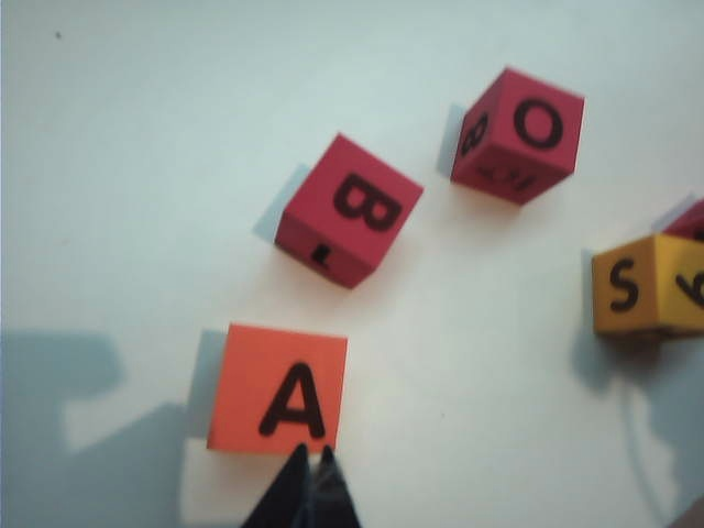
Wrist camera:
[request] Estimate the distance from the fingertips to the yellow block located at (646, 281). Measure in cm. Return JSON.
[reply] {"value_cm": 24.2}
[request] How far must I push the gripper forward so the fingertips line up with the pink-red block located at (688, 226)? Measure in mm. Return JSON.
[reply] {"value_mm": 226}
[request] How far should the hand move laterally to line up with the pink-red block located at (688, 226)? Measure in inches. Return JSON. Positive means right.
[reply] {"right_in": 8.4}
